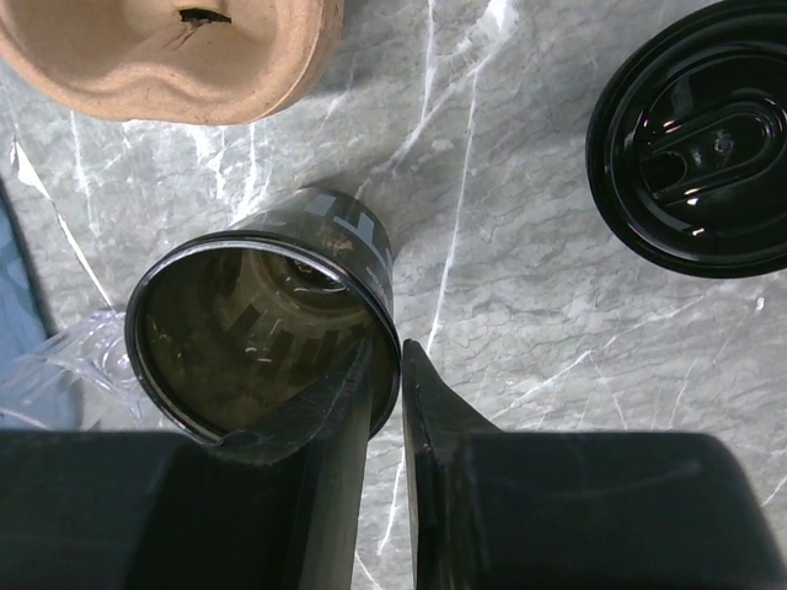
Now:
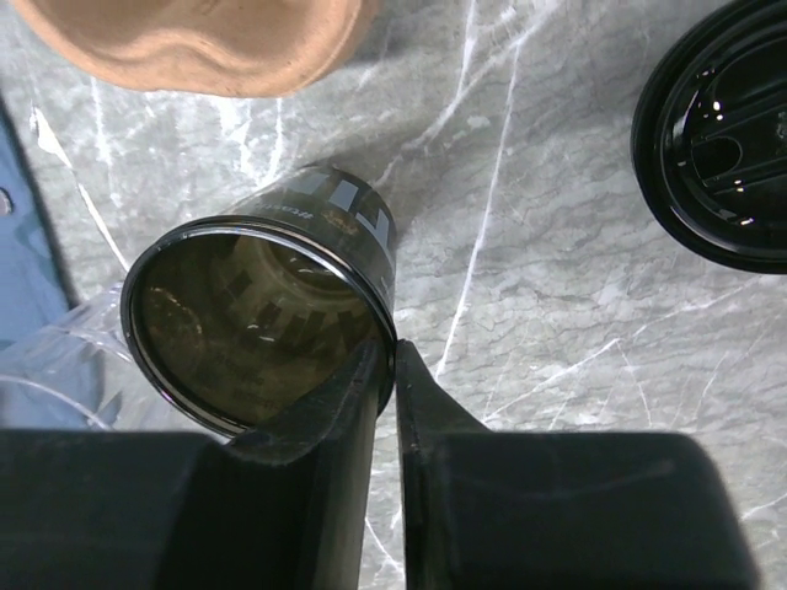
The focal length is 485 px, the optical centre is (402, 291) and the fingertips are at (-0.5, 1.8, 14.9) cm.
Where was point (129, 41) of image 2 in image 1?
[103, 75]
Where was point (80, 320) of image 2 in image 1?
[57, 348]
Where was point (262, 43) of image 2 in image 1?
[229, 74]
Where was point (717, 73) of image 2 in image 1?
[658, 93]
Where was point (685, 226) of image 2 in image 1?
[641, 238]
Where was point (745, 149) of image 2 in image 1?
[689, 163]
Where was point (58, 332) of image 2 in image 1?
[35, 360]
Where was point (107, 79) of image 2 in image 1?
[82, 111]
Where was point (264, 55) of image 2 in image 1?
[231, 85]
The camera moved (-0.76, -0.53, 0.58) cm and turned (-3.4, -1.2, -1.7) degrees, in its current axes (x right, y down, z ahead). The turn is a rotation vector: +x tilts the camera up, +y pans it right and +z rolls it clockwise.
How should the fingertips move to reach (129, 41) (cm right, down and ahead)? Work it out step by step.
Match in image 1: (103, 75)
Lens distortion: small
With the camera's turn undone = (103, 75) rotated by (3.4, 1.2, 1.7) degrees = (115, 34)
Shift in x = 115 - 129 = -14 px
Pixels from centre = 115 - 402 = -287 px
Depth = (focal length * move right - pixels from centre * move ahead) / shift = (485 * (-0.76) - (-287) * 0.58) / (-14) = (-368.6 - (-166.46)) / (-14) = -202.14 / (-14) = 14.4 cm
Right of the camera: about -8.2 cm
Down from the camera: about -7.5 cm
Offset = (right, down, depth) - fingertips = (-8.2, -7.5, 14.4) - (-0.5, 1.8, 14.9) = (-7.7, -9.3, -0.5) cm
Between the fingers? no
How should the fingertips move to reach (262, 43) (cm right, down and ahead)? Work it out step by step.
Match in image 1: (229, 74)
Lens distortion: small
With the camera's turn undone = (229, 74) rotated by (3.4, 1.2, 1.7) degrees = (243, 35)
Shift in x = 243 - 262 = -19 px
Pixels from centre = 243 - 402 = -159 px
Depth = (focal length * move right - pixels from centre * move ahead) / shift = (485 * (-0.76) - (-159) * 0.58) / (-19) = (-368.6 - (-92.22)) / (-19) = -276.38 / (-19) = 14.5 cm
Right of the camera: about -4.3 cm
Down from the camera: about -7.5 cm
Offset = (right, down, depth) - fingertips = (-4.3, -7.5, 14.5) - (-0.5, 1.8, 14.9) = (-3.8, -9.3, -0.4) cm
Between the fingers? no
